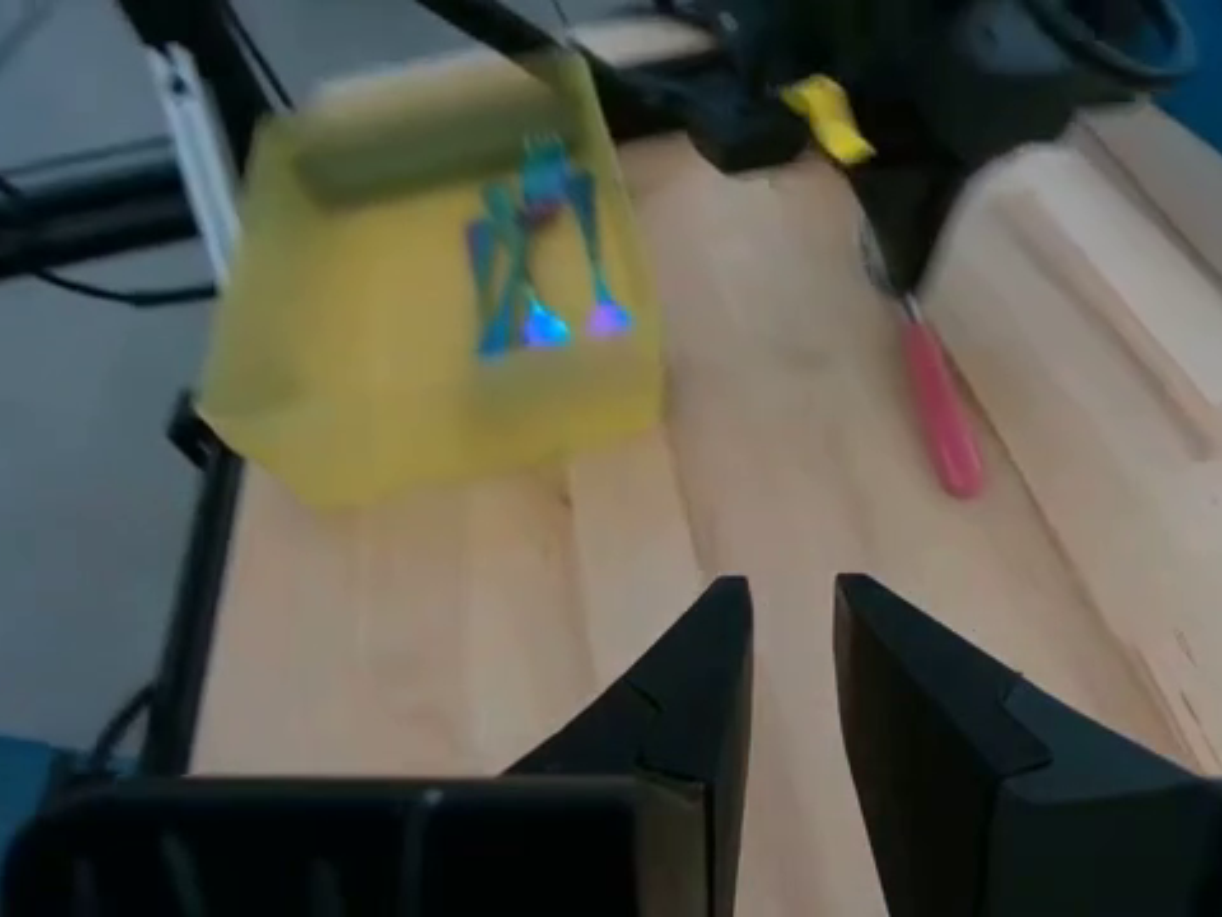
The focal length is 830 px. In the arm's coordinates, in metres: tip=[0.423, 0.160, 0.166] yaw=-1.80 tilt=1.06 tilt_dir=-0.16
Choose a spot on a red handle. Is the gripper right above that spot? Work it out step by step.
Red handle: at (958, 459)
Where the gripper would land: (828, 909)
Offset right in the image ≈ 0.066 m
Offset up in the image ≈ 0.167 m
Image right, in the arm's axes = (cos(yaw), sin(yaw)) = (cos(-1.80), sin(-1.80)) = (-0.227, -0.974)
Image up, in the arm's axes = (-sin(yaw), cos(yaw)) = (0.974, -0.227)
Move = offset right × image right + offset up × image up = 0.066 × (-0.227, -0.974) + 0.167 × (0.974, -0.227) = (0.148, -0.102) m
Target = tip + move = (0.423, 0.160) + (0.148, -0.102) = (0.571, 0.058) m
Distance to move = √(0.148² + (-0.102)²) = 0.180 m
Lined up (within 0.02 m)? 0.180 ≥ 0.02, so no
